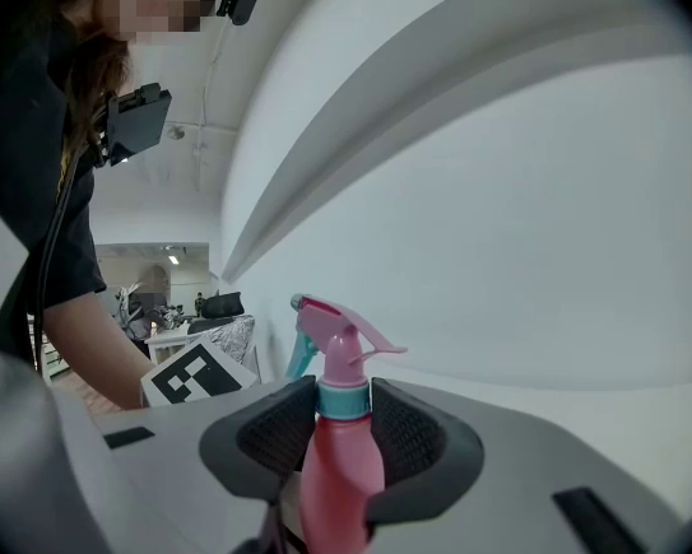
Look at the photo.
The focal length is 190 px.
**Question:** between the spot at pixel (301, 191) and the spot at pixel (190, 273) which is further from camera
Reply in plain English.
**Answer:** Of the spot at pixel (301, 191) and the spot at pixel (190, 273), the one sitting further away is the spot at pixel (190, 273).

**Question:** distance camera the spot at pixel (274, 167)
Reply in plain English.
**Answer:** The camera sees the spot at pixel (274, 167) at a depth of 0.660 m.

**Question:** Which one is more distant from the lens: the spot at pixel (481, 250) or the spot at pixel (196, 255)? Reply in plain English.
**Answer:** As for the spot at pixel (481, 250) and the spot at pixel (196, 255), the farther away is the spot at pixel (196, 255).

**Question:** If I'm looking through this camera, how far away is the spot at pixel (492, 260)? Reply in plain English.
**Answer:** The spot at pixel (492, 260) is at a depth of 0.299 m.

